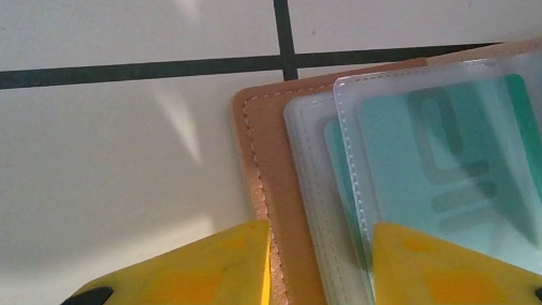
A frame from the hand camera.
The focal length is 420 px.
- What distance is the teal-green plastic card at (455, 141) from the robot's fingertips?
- 4.6 centimeters
